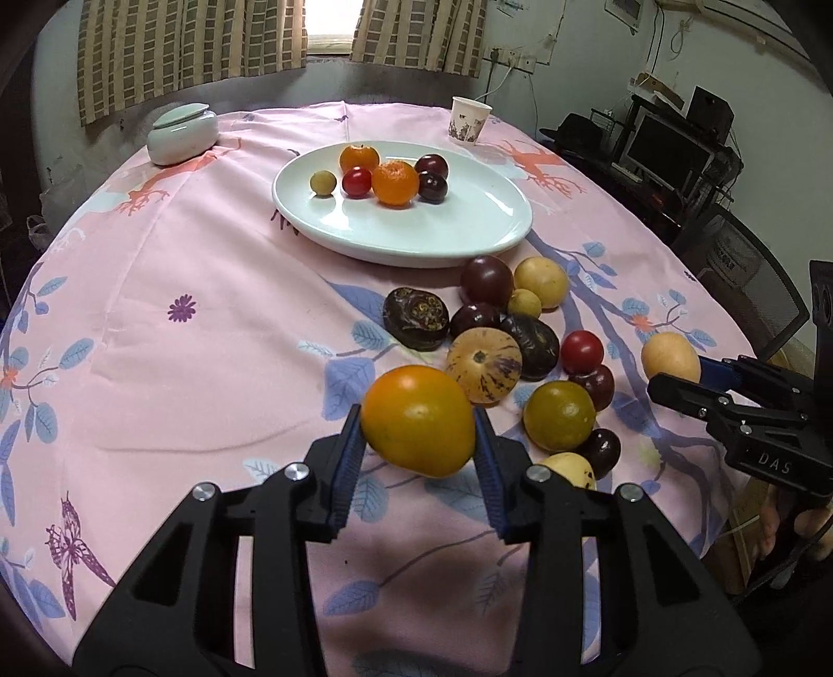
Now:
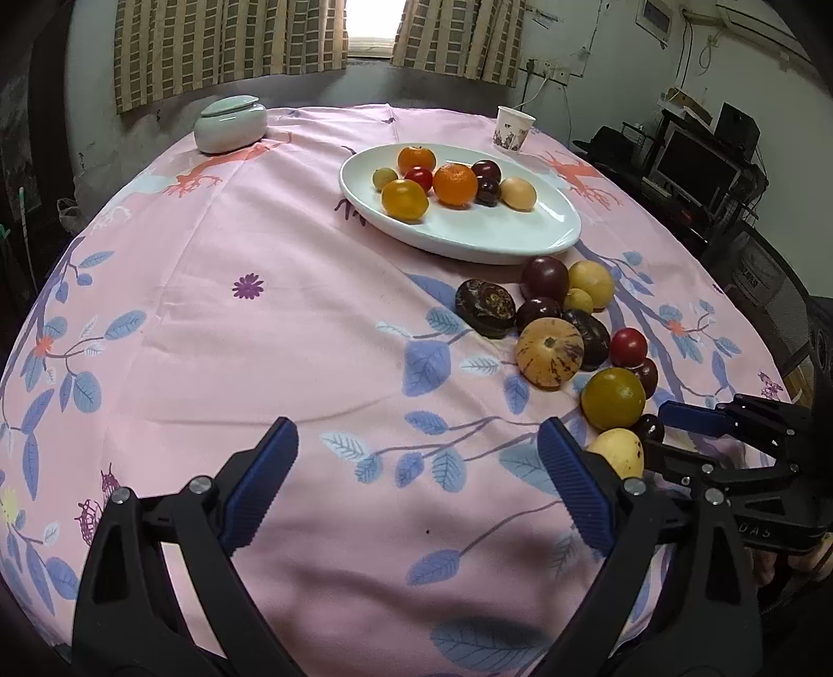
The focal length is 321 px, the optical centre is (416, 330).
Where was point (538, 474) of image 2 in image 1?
[469, 500]
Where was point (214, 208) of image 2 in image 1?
[158, 226]
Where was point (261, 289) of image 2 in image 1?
[193, 311]
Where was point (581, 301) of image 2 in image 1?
[527, 303]
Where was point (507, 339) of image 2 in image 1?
[441, 350]
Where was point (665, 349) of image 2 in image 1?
[628, 349]
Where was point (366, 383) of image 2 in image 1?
[286, 407]
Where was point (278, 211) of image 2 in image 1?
[216, 225]
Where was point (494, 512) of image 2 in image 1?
[417, 542]
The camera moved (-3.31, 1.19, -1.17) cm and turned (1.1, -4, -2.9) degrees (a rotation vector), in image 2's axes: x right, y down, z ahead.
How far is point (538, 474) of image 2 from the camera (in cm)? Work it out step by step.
In image 1: (469, 500)
Lens distortion: too large to triangulate
Estimated depth ≈ 14.8 cm
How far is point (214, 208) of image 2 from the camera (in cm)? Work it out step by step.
In image 1: (158, 226)
Lens distortion: too large to triangulate
Estimated depth ≈ 27.7 cm
